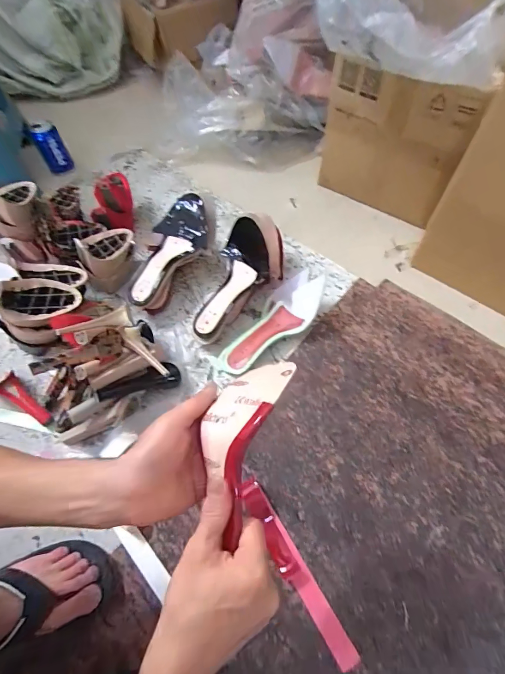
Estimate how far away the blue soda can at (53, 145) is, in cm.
92.8
